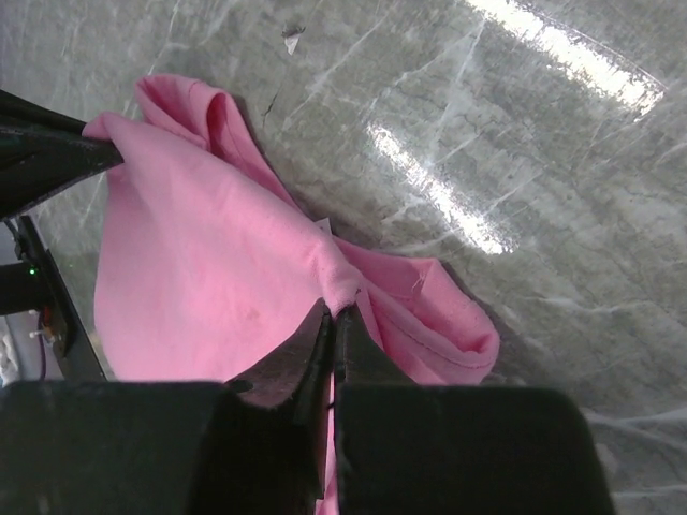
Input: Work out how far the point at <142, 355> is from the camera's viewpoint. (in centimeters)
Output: I'd estimate 28.2 centimeters.
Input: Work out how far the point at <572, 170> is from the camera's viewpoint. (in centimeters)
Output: I'd estimate 12.4 centimeters.
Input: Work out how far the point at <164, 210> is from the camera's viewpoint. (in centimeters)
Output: I'd estimate 23.8 centimeters.
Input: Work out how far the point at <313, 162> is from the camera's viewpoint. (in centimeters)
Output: I'd estimate 19.4 centimeters.
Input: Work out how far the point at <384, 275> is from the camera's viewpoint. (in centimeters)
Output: I'd estimate 16.7 centimeters.
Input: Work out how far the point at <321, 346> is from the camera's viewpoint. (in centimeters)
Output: I'd estimate 9.8 centimeters.
